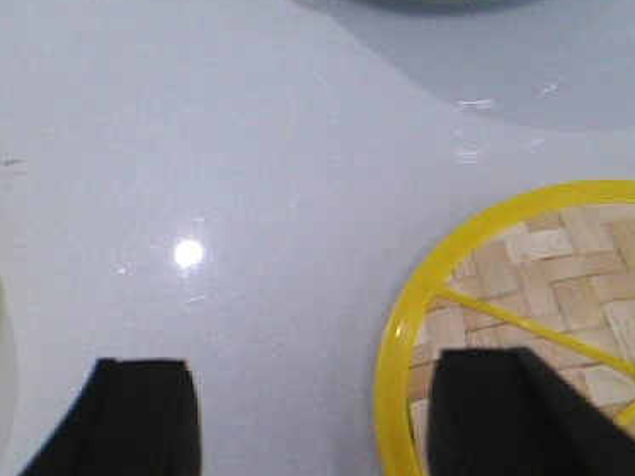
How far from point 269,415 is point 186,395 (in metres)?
0.286

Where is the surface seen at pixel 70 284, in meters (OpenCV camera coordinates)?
(-0.124, 0.023, 0.420)

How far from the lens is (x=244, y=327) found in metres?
0.402

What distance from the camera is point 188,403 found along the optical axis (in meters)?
0.101

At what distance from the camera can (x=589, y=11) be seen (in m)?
0.483

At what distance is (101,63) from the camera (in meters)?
0.492

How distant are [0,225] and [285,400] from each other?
181mm

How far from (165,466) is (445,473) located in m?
0.033

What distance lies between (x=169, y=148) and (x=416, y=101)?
0.455 ft

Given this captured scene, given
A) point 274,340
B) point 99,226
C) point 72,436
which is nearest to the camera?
point 72,436

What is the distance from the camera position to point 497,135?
44.6 centimetres

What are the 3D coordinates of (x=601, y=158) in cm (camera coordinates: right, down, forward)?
(14.5, -4.1, 43.3)

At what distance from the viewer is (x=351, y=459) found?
1.208 ft

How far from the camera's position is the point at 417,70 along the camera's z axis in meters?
0.471

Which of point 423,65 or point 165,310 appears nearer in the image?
point 165,310

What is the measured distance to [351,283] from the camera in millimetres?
409

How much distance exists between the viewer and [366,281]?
409mm

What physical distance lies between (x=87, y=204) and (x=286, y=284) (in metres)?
0.119

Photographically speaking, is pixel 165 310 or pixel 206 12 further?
pixel 206 12

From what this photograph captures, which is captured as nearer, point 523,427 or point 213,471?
point 523,427

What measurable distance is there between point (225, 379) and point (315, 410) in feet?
0.145

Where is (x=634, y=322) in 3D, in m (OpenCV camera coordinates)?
(0.129, 0.034, 0.350)

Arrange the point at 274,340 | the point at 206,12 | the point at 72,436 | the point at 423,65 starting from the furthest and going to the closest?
the point at 206,12 > the point at 423,65 > the point at 274,340 > the point at 72,436
